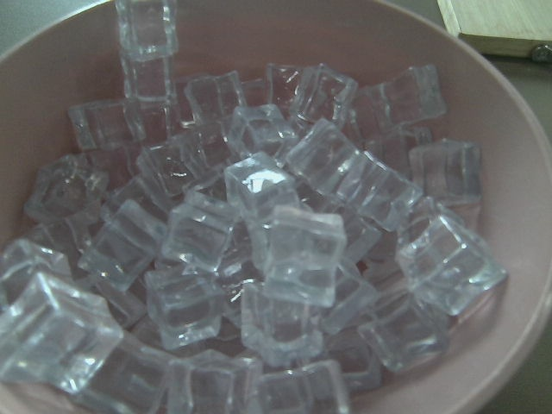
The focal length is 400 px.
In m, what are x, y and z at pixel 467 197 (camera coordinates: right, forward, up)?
(0.081, 0.169, 0.005)

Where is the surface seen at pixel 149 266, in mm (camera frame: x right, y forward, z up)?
(-52, 165, -23)

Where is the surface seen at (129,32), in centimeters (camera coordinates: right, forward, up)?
(-6.8, 18.6, 8.2)

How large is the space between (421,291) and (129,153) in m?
0.15

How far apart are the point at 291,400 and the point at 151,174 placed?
0.12 metres

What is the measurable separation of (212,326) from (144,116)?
109mm

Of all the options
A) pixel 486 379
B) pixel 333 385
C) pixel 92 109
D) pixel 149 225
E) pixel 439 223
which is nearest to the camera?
pixel 486 379

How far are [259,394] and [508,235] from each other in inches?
4.11

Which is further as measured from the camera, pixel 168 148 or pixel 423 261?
pixel 168 148

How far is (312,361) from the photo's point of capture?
14.0 cm

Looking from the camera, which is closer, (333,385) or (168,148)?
(333,385)

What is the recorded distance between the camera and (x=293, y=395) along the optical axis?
0.12m

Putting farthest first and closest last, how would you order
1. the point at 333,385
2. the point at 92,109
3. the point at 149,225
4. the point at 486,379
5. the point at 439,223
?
1. the point at 92,109
2. the point at 149,225
3. the point at 439,223
4. the point at 333,385
5. the point at 486,379

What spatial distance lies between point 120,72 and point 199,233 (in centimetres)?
9.6

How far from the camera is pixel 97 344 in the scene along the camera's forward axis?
0.12 meters

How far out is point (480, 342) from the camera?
0.13 m

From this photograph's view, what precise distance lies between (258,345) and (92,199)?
0.324 feet

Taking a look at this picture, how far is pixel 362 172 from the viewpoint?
0.577ft

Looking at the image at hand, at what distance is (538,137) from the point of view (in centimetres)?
14.4

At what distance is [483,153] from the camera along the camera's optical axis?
0.553 feet

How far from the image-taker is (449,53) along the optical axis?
0.17m

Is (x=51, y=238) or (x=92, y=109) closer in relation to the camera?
(x=51, y=238)

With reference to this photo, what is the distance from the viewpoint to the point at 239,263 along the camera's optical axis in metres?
0.17
